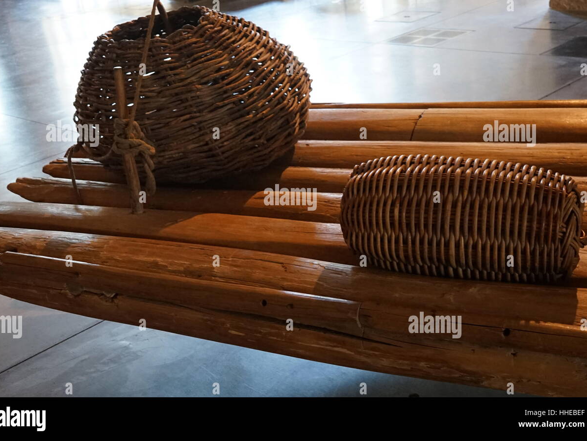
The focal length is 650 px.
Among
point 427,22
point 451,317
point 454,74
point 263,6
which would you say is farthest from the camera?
point 263,6

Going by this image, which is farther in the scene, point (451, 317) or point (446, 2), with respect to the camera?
point (446, 2)

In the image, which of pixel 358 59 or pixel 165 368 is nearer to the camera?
pixel 165 368

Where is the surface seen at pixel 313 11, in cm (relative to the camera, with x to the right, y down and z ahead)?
(23, -242, 756)

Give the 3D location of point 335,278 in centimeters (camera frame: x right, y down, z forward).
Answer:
(9, 13, 142)

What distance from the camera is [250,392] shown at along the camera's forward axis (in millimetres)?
1953

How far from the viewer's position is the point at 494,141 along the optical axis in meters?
2.05

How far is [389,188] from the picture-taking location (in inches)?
52.7

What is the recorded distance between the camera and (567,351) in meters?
1.19

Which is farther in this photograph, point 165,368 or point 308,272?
point 165,368

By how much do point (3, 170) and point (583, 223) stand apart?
337 centimetres

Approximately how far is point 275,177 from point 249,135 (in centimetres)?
20

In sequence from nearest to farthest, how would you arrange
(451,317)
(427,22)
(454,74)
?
(451,317) → (454,74) → (427,22)

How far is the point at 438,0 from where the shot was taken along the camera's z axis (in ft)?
24.2

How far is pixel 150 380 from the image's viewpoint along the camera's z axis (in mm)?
2045

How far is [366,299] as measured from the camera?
4.41 feet

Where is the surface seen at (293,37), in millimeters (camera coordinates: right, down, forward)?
(0, -1793, 6375)

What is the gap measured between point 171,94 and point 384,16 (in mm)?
5687

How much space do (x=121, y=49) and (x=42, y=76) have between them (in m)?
4.50

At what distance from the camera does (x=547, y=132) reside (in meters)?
2.06

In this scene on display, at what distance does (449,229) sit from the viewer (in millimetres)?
1293

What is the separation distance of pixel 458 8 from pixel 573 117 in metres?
5.17

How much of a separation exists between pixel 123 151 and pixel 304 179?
0.54 metres
